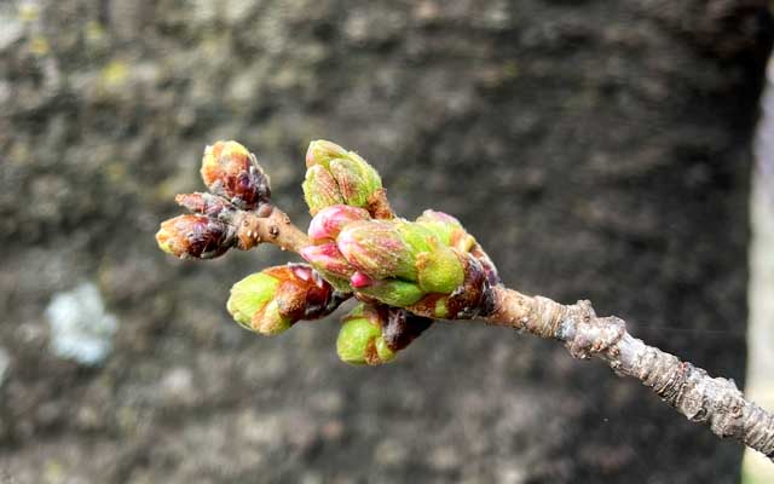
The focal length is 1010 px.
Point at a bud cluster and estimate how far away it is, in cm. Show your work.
Location: (333, 252)
Edges: (175, 199), (492, 303)
Size in the image = sqrt((492 - 175)^2 + (303 - 199)^2) = 334 px
Real size ≈ 2.8 cm
Distance from the camera = focal length * real size / size in the image = 1010 * 2.8 / 334 = 8.5 cm
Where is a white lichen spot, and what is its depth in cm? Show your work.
Location: (81, 326)
Edges: (70, 291), (93, 364)
Size in the image = sqrt((93 - 70)^2 + (364 - 291)^2) = 77 px
Real size ≈ 1.5 cm
Distance from the camera = focal length * real size / size in the image = 1010 * 1.5 / 77 = 19.7 cm
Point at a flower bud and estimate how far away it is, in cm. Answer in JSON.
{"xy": [281, 298], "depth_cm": 8.5}
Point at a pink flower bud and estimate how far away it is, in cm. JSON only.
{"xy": [377, 249], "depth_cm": 7.7}
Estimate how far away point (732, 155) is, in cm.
22.0
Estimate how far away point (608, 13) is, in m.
0.20
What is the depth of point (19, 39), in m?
0.18
